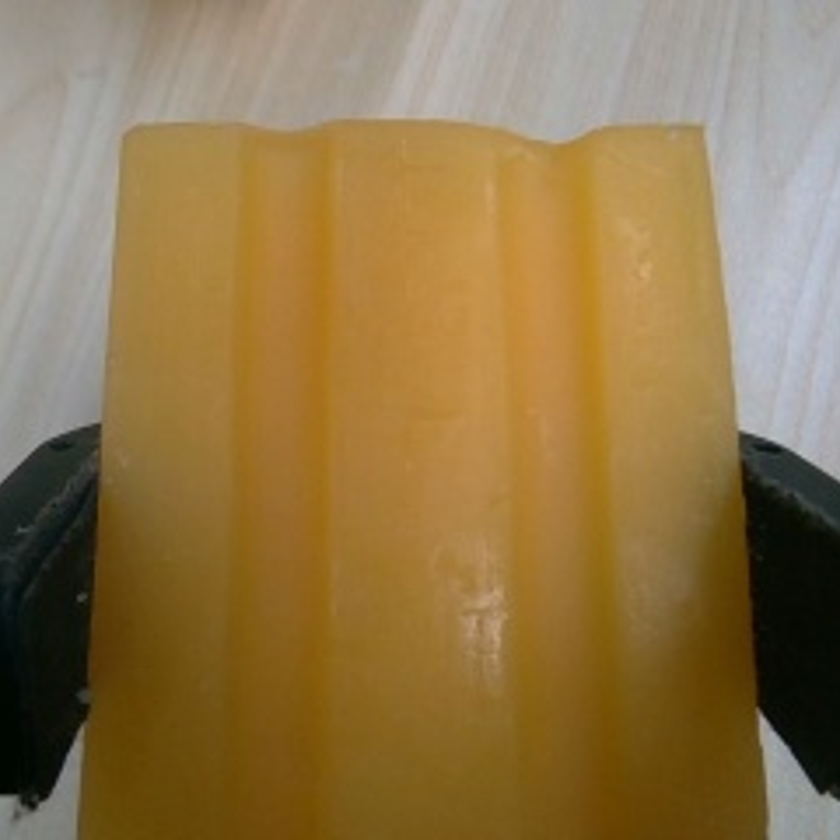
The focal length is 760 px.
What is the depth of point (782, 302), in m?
0.159
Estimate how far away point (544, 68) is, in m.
0.175
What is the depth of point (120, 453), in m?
0.079
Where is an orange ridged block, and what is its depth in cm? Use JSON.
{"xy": [425, 649], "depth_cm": 7.4}
